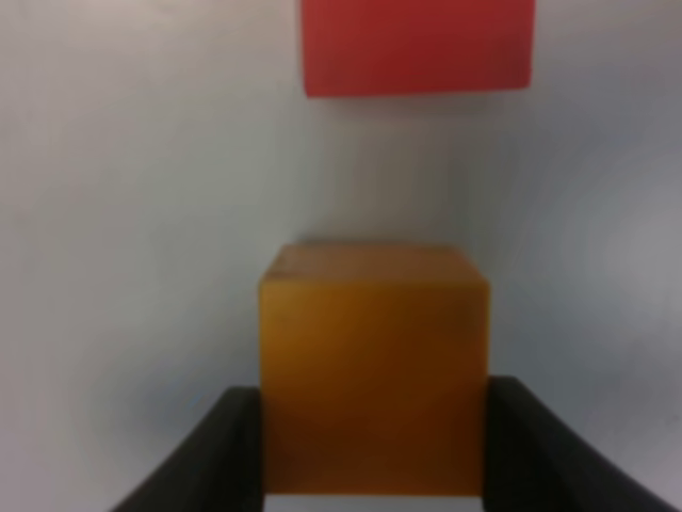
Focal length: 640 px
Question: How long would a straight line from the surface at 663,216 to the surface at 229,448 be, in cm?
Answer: 13.8

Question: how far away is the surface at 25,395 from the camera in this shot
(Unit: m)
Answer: 0.168

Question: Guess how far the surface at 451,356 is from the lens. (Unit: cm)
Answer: 11.1

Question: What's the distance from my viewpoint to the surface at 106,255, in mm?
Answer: 159

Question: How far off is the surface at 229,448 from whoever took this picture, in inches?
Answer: 3.7

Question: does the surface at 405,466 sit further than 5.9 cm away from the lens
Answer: yep

